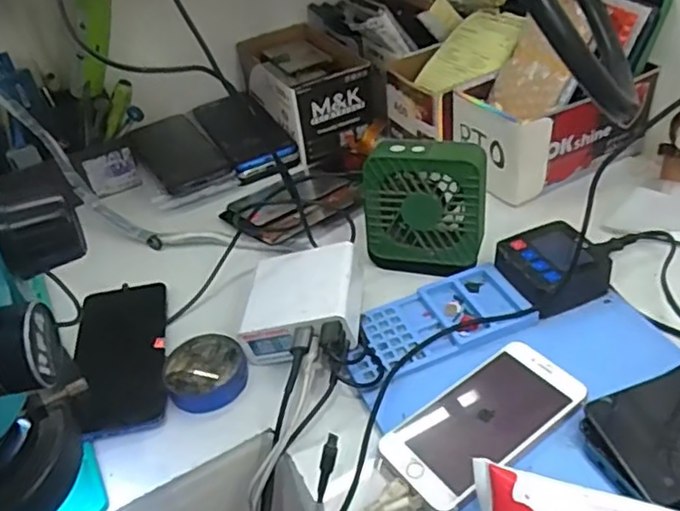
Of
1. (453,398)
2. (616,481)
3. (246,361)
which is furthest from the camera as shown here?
(246,361)

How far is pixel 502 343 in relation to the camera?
463mm

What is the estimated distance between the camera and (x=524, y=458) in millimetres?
399

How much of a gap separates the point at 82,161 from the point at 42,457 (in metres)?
0.455

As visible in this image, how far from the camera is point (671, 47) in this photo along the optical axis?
61.3cm

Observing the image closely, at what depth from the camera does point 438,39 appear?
71.4 centimetres

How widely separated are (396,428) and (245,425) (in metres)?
0.111

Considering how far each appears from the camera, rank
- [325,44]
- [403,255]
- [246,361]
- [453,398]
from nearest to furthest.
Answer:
1. [453,398]
2. [246,361]
3. [403,255]
4. [325,44]

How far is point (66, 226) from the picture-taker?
1.236 ft

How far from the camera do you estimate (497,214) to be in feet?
2.060

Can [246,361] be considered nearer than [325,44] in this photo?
Yes

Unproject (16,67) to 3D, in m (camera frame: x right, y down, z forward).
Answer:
(-0.348, -0.203, 0.675)

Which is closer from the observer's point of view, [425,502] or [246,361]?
[425,502]

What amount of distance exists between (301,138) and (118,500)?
426 millimetres

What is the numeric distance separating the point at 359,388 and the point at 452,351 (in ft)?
0.245

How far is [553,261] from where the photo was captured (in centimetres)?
49.7

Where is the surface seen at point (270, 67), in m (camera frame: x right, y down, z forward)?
(-0.085, -0.229, 0.765)

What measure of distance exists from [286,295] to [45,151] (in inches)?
13.70

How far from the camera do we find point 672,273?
1.697 ft

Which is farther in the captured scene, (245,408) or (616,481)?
(245,408)

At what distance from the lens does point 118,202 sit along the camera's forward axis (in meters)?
0.704

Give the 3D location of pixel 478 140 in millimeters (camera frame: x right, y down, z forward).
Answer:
(138, -114, 622)

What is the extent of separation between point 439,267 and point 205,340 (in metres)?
0.204
